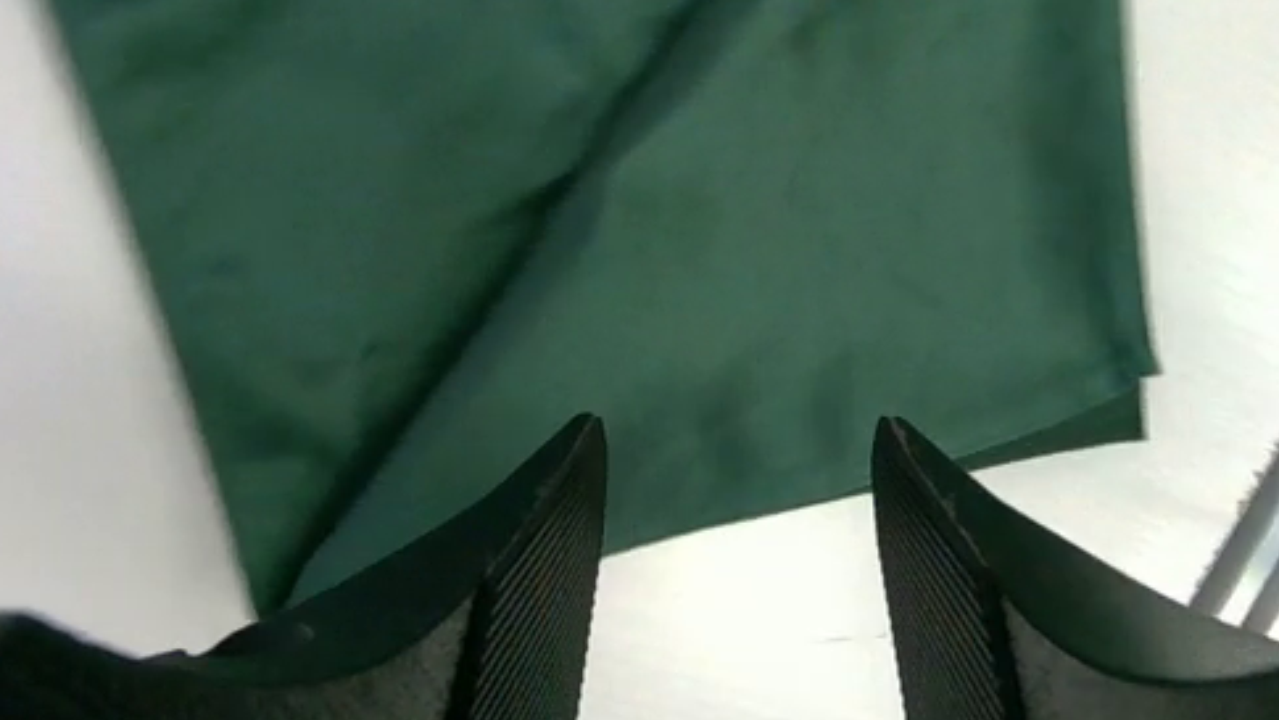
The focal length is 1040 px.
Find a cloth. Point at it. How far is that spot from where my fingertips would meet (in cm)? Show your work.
Where the fingertips would meet: at (736, 446), depth ~ 14.9 cm
Cloth: at (626, 51), depth ~ 24.7 cm
Ahead = object depth - fingertip depth = 24.7 - 14.9 = 9.8 cm
Right of the fingertips ~ -2.8 cm
Down from the fingertips ~ -8.2 cm
Total distance = sqrt(ahead**2 + right**2 + down**2) = sqrt(9.8**2 + (-2.8)**2 + (-8.2)**2) = 13.1 cm
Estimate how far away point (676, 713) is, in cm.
29.9
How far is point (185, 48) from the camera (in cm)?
23.3
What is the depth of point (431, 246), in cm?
25.3
